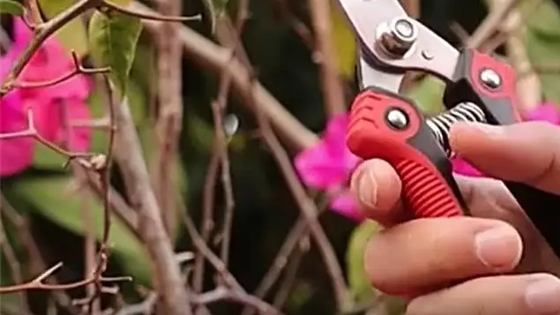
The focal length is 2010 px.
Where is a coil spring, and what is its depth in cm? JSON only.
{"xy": [452, 118], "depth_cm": 54.8}
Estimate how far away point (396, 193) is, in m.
0.519
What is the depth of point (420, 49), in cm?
55.4
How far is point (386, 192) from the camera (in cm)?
51.6
